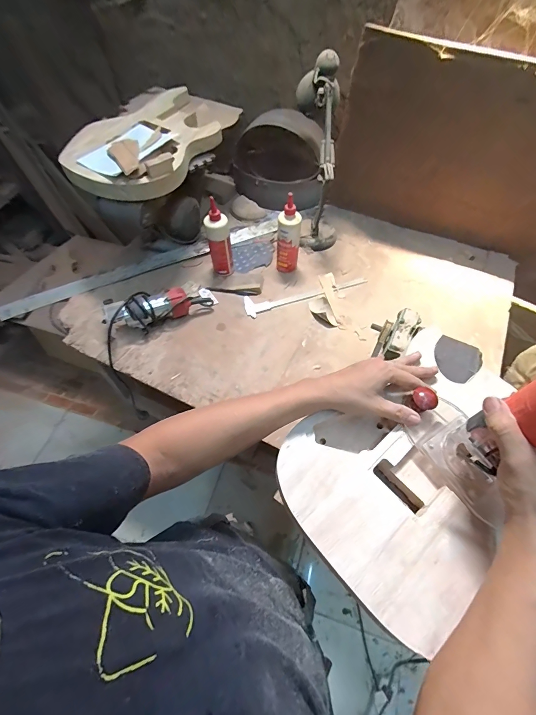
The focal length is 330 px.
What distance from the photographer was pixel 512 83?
2.710 feet

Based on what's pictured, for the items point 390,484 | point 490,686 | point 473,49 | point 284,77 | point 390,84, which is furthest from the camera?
point 284,77

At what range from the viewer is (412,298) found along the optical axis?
3.287 feet

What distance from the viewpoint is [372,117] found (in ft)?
3.124

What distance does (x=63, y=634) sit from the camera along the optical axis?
0.175 m

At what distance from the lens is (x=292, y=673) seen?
0.329 meters

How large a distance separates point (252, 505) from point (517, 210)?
140.4 centimetres

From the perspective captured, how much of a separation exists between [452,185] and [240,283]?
2.511 feet

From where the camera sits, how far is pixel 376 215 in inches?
48.43

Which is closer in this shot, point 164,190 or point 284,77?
point 164,190

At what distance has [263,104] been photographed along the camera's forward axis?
114.4 centimetres

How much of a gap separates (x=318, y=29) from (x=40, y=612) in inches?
54.73

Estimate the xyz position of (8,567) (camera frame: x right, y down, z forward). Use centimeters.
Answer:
(-15.0, 12.1, 19.0)

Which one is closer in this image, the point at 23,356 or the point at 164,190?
the point at 164,190

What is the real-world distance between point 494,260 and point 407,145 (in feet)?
1.496

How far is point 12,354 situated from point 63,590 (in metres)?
1.729

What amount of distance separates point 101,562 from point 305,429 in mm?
283

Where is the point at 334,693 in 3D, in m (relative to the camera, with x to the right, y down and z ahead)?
(0.212, 1.080, 1.054)

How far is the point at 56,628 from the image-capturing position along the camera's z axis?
0.574 feet

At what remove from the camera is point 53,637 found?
0.171m

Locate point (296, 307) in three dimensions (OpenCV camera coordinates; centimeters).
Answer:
(8.4, -14.8, 96.6)

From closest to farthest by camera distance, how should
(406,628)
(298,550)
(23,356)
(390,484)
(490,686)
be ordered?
(490,686), (406,628), (390,484), (298,550), (23,356)

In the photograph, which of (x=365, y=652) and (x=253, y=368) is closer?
(x=253, y=368)
